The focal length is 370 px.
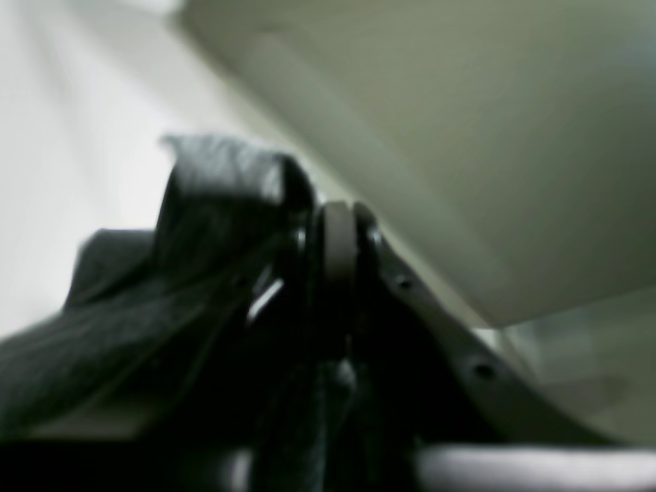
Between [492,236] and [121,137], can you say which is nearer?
[121,137]

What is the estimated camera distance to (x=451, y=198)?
0.558 m

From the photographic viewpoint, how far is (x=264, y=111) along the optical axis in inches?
20.90

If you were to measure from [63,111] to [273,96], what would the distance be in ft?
0.887

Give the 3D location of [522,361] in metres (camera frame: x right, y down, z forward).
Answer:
(0.369, 0.221, 0.706)

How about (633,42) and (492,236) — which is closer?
(633,42)

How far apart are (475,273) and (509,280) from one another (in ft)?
0.186

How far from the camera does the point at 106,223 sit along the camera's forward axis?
31.1 centimetres

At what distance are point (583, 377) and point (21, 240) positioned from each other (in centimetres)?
82.8

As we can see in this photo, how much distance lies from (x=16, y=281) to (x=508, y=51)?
519 millimetres

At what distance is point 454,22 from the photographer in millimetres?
422

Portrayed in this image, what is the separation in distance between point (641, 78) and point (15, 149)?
620 millimetres

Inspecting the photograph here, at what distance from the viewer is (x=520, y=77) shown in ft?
1.446

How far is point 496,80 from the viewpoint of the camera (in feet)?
1.471

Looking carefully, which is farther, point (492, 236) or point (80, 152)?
point (492, 236)

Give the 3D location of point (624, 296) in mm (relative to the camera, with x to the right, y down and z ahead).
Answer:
(481, 82, 602)

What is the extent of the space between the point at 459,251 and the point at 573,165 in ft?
0.652

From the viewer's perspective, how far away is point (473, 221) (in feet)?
1.881

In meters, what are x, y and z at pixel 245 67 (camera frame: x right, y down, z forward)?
(-0.115, -0.248, 0.517)

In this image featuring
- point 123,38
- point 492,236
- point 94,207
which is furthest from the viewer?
point 492,236

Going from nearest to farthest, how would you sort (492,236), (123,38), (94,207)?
1. (94,207)
2. (123,38)
3. (492,236)

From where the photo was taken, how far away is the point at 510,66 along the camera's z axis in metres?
0.436

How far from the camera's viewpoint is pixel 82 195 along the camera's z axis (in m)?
0.308
